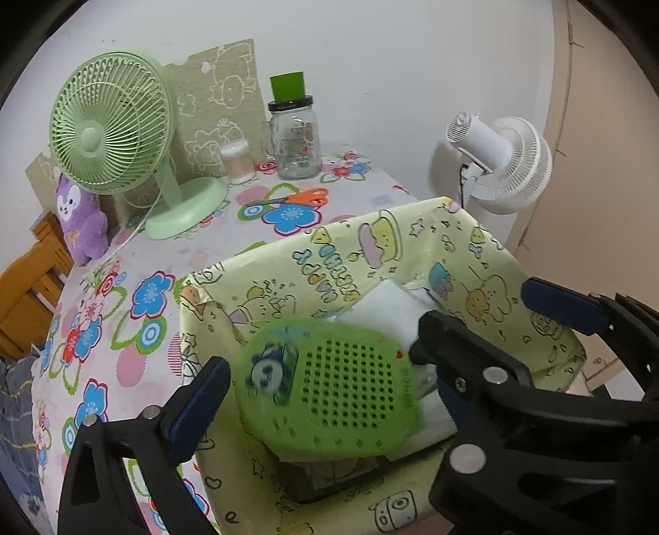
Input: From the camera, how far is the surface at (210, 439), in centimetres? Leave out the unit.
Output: 8.3
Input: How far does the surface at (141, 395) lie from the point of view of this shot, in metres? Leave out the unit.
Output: 0.183
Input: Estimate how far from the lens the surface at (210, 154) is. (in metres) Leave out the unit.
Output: 0.426
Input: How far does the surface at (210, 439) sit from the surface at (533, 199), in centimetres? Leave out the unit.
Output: 67.7
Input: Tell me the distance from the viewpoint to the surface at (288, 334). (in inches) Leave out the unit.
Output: 4.8
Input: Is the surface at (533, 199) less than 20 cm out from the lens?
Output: no
